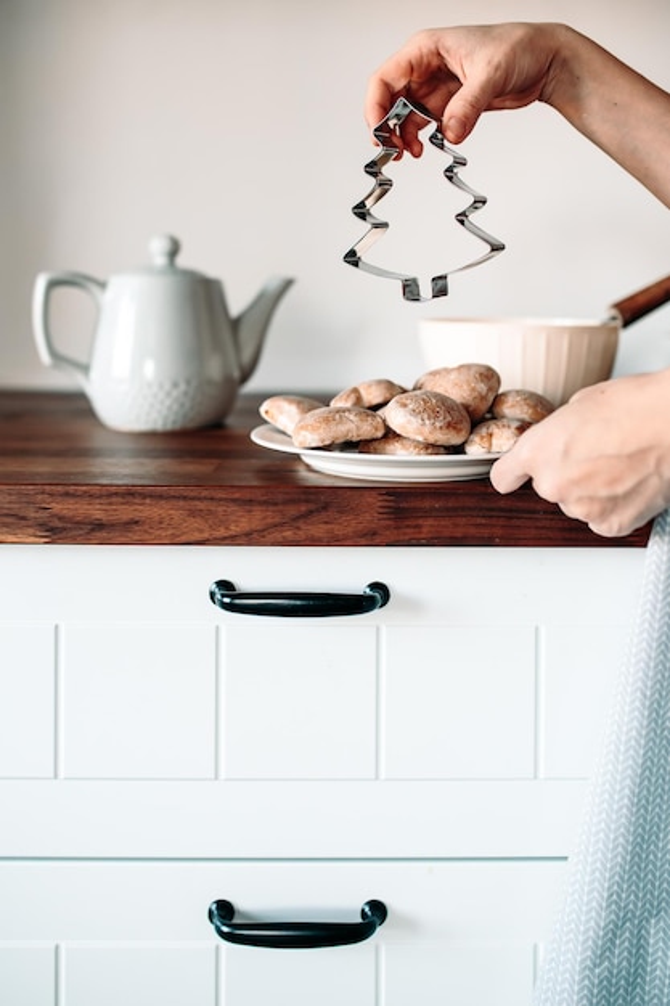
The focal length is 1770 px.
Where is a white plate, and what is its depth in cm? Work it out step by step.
Pixel: (378, 463)
Edge pixels: (249, 434), (487, 473)
Span in pixels = sqrt((487 - 249)^2 + (473 - 434)^2) = 241 px
Real span ≈ 15.4 cm
Depth = focal length * real span / span in pixels = 1770 * 15.4 / 241 = 113.1 cm
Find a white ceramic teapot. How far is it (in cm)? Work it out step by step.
Pixel: (161, 344)
Edge pixels: (36, 335), (261, 347)
Span in pixels = sqrt((261 - 36)^2 + (347 - 335)^2) = 225 px
Real span ≈ 17.4 cm
Depth = focal length * real span / span in pixels = 1770 * 17.4 / 225 = 136.9 cm
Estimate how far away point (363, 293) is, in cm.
161.6
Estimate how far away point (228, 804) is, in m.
1.15
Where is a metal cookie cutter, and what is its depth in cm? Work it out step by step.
Pixel: (388, 184)
Edge pixels: (399, 98), (426, 299)
Span in pixels = sqrt((426 - 399)^2 + (299 - 98)^2) = 203 px
Real span ≈ 13.6 cm
Depth = focal length * real span / span in pixels = 1770 * 13.6 / 203 = 118.6 cm
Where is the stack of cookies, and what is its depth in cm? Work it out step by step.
Pixel: (413, 415)
Edge pixels: (265, 418), (551, 408)
Span in pixels = sqrt((551 - 265)^2 + (418 - 408)^2) = 286 px
Real span ≈ 18.7 cm
Depth = focal length * real span / span in pixels = 1770 * 18.7 / 286 = 115.7 cm
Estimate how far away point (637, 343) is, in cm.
162.7
